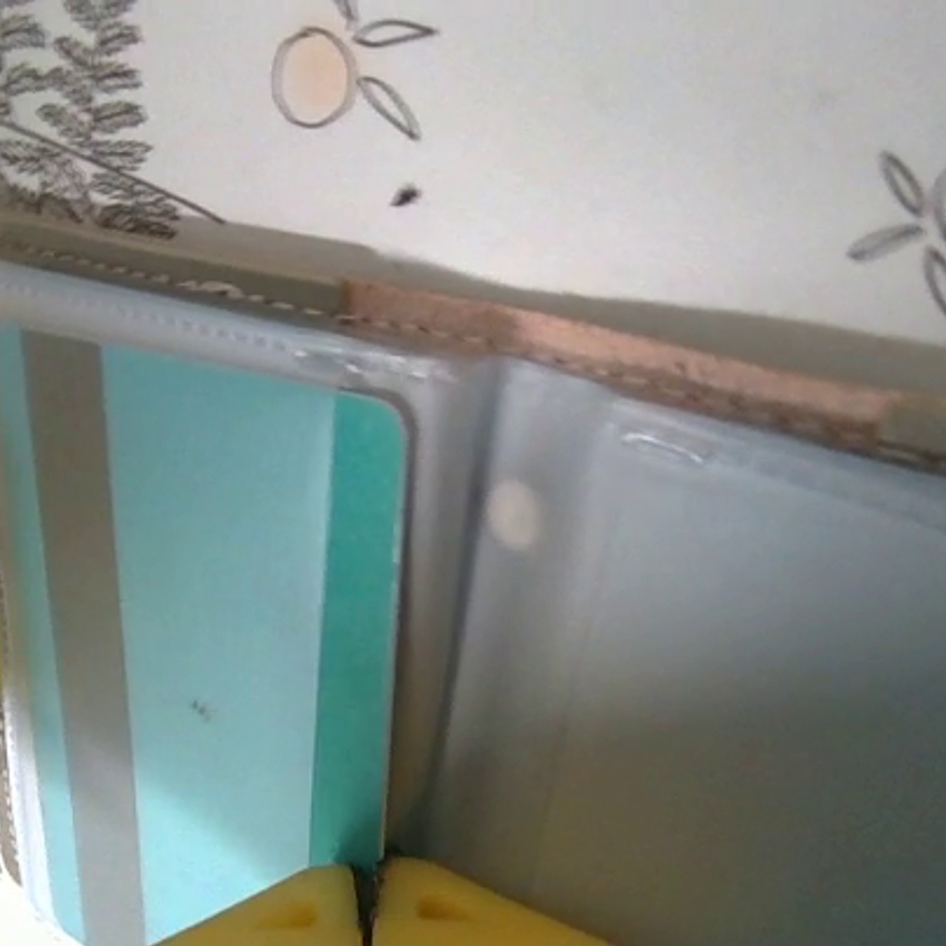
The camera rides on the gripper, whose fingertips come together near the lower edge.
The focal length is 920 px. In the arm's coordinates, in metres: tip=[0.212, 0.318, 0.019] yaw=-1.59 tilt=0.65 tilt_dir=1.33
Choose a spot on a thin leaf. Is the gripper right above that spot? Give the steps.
Thin leaf: pixel (387, 104)
Going straight down, the gripper lands at: (406, 868)
Error right in the picture ~ 0.000 m
Error up in the picture ~ 0.076 m
Picture right, in the arm's axes = (cos(yaw), sin(yaw)) = (cos(-1.59), sin(-1.59)) = (-0.019, -1.000)
Picture up, in the arm's axes = (-sin(yaw), cos(yaw)) = (1.000, -0.019)
Move = error right * picture right + error up * picture up = 0.000 * (-0.019, -1.000) + 0.076 * (1.000, -0.019) = (0.076, -0.001) m
New position = tip + move = (0.212, 0.318) + (0.076, -0.001) = (0.288, 0.317) m
Length of the move = sqrt(0.076**2 + (-0.001)**2) = 0.076 m
Lined up (within 0.02 m)? 0.076 >= 0.02, so no
